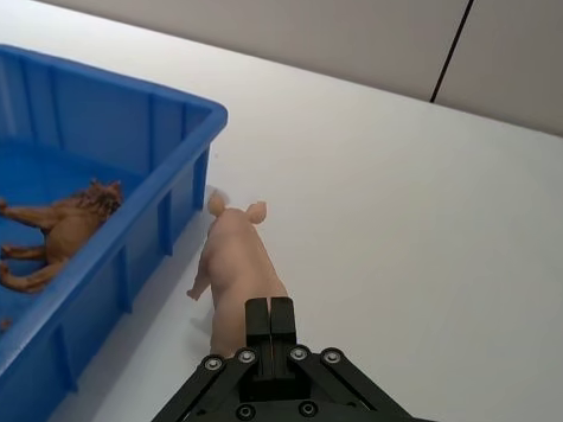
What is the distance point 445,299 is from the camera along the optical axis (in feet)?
0.95

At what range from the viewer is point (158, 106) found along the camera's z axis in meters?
0.29

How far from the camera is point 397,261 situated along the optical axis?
1.016 ft

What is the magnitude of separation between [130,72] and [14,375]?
37.2 cm

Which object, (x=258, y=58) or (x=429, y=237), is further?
(x=258, y=58)

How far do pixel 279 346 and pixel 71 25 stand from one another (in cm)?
51.7

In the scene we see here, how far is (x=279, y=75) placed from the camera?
50.7 cm

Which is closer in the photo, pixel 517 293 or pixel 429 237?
pixel 517 293

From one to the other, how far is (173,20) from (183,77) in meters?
0.13

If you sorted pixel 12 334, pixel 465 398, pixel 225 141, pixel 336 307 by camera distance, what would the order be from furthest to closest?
1. pixel 225 141
2. pixel 336 307
3. pixel 465 398
4. pixel 12 334

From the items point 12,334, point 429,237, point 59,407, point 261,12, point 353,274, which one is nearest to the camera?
point 12,334

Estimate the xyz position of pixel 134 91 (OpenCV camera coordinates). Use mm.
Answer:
(-93, -75, 286)

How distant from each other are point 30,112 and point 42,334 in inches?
8.78

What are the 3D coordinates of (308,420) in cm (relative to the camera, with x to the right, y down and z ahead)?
(0.6, 4.8, 11.0)

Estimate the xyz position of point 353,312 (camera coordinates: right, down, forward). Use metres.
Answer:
(0.041, 0.057, 0.270)

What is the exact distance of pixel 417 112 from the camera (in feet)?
1.62

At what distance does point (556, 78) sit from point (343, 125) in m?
0.23

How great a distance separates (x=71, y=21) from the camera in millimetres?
532

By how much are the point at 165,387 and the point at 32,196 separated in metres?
0.16

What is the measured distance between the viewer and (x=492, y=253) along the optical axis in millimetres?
331

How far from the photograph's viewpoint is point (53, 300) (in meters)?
0.16

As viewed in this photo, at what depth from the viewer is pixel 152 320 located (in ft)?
0.79

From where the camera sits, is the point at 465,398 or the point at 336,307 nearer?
the point at 465,398
